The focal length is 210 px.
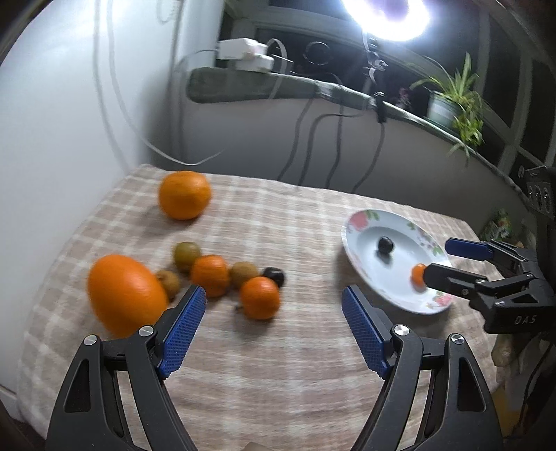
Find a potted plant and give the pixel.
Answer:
(451,100)

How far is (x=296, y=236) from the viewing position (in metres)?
0.273

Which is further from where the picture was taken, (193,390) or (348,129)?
(348,129)

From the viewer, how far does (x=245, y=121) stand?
43.6 cm

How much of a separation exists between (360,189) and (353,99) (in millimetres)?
239

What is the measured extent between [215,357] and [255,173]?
443 mm

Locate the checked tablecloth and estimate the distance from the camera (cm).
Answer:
(295, 374), 14.2 cm

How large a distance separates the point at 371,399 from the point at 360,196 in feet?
1.147

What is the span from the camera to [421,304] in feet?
0.607

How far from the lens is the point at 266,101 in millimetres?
406

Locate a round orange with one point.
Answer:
(185, 195)

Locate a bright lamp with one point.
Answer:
(382, 17)

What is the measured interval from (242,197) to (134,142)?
255 millimetres

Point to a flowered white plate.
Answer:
[357,257]

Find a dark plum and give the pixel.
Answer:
(274,276)

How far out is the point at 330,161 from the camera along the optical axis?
489mm

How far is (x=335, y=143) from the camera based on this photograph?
46.1cm

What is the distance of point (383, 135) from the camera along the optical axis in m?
0.432

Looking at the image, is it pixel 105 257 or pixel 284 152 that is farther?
pixel 284 152

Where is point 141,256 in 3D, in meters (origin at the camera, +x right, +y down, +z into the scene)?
(-0.149, 0.029, 0.206)

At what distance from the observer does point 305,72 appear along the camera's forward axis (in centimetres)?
42.0

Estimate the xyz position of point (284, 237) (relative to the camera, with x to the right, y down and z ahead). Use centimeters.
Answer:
(1.4, 0.8, 27.0)

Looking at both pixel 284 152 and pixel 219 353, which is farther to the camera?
pixel 284 152
